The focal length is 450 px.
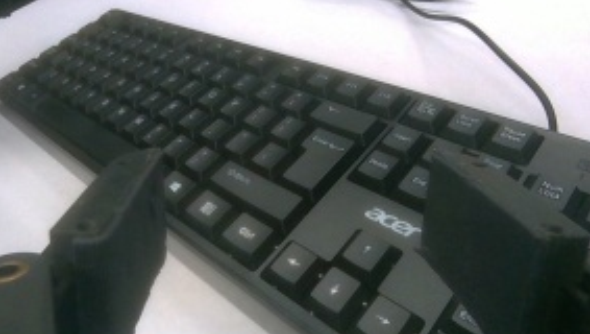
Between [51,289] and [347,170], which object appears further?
[347,170]

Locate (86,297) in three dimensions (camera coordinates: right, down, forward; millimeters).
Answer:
(-32, 20, 67)

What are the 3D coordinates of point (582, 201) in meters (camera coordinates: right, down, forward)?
(0.102, 0.012, 0.172)

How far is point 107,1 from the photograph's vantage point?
1.482 feet

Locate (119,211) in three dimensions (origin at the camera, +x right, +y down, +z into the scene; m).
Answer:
(-0.029, 0.007, 0.073)

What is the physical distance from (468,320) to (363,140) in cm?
8.9

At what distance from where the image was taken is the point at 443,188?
0.096 metres

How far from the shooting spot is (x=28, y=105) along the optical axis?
0.962ft

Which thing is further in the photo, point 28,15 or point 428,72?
point 28,15

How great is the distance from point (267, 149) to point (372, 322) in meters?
0.095

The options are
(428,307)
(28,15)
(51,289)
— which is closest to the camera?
(51,289)

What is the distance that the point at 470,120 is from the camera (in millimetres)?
206

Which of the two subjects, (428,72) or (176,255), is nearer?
(176,255)

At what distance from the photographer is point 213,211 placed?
195 millimetres

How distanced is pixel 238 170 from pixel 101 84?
142 millimetres

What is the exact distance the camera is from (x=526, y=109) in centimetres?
23.6

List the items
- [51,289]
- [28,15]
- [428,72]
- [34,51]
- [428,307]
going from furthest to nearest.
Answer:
[28,15]
[34,51]
[428,72]
[428,307]
[51,289]

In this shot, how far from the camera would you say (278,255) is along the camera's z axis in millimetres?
175

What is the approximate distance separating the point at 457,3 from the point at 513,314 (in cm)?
29.5

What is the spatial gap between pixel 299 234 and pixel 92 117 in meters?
0.166

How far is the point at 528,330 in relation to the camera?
74 millimetres

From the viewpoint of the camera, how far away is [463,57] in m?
0.278

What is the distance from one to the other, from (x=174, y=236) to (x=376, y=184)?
0.318 ft
